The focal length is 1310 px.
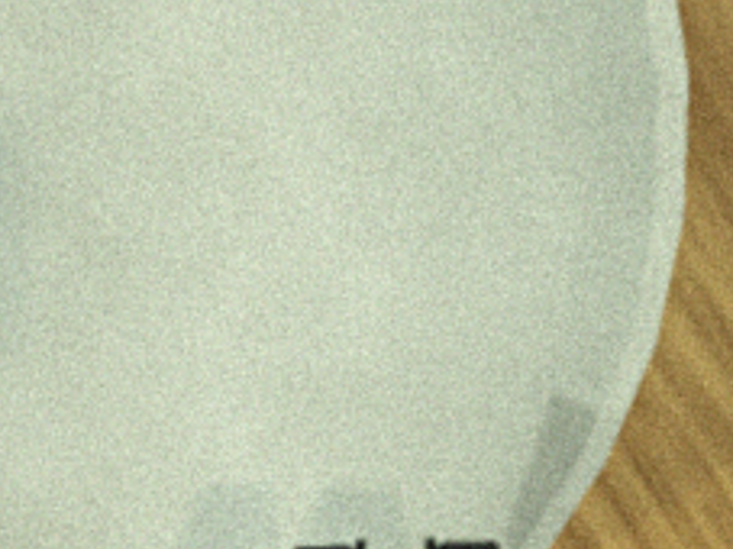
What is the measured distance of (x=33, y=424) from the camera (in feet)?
0.609

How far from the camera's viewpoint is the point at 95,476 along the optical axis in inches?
7.35

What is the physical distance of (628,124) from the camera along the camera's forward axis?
141 millimetres

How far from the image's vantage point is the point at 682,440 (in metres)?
0.197

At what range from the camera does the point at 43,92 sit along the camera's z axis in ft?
0.540

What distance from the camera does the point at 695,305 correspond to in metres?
0.187

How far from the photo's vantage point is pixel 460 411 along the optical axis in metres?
0.168

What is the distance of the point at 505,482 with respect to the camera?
163mm
